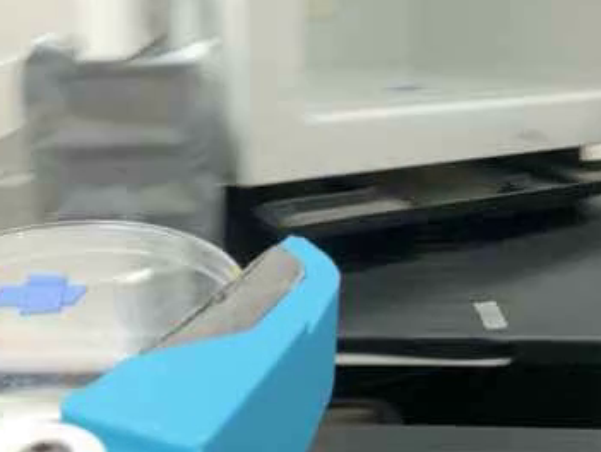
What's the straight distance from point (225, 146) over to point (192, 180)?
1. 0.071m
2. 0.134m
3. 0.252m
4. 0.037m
4
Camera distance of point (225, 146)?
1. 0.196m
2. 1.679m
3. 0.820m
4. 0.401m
4
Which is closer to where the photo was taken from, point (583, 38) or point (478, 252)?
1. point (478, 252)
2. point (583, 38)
1
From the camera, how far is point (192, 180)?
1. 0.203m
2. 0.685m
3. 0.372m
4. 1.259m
3
